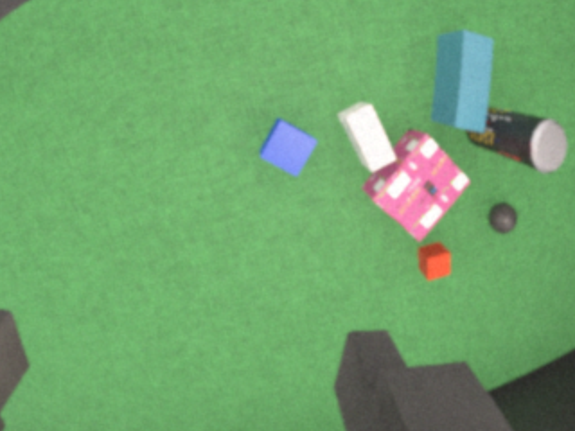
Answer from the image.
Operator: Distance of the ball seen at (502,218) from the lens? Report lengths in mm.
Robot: 413 mm or so.
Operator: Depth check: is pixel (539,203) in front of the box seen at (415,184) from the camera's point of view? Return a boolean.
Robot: false
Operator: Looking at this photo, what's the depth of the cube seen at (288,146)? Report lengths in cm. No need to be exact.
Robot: That's 36 cm.
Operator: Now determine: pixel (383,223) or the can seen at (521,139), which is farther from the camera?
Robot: Pixel (383,223) is the farther one.
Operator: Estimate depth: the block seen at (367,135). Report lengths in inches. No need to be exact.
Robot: 14 in.
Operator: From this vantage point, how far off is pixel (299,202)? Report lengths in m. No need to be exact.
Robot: Around 0.42 m.
